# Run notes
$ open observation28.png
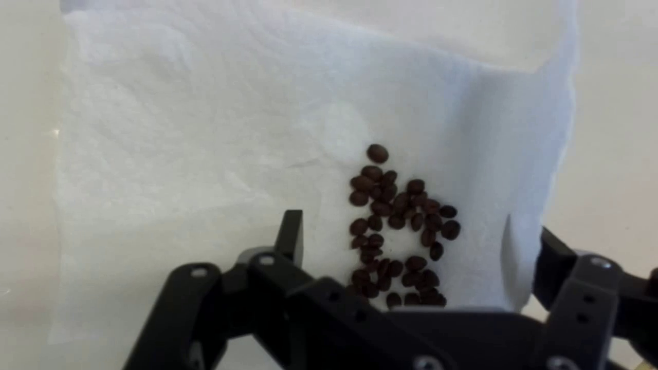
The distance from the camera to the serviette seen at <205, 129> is 6.9 in.
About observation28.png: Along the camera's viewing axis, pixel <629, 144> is 7.6 in out.
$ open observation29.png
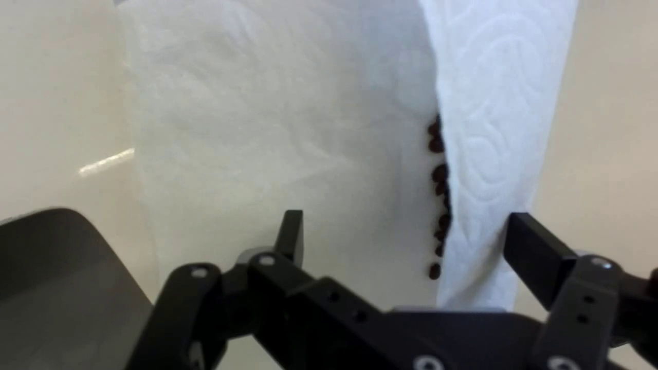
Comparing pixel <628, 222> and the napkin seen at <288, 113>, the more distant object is pixel <628, 222>.
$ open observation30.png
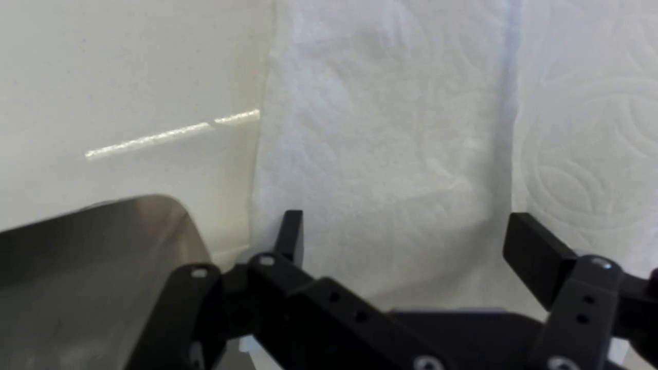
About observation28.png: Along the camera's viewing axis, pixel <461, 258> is 7.6 in out.
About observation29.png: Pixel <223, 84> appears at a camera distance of 6.4 in.
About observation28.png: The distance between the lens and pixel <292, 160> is 7.1 in.
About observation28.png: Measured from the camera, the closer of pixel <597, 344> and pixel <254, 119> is pixel <597, 344>.
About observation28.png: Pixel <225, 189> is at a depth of 7.2 in.
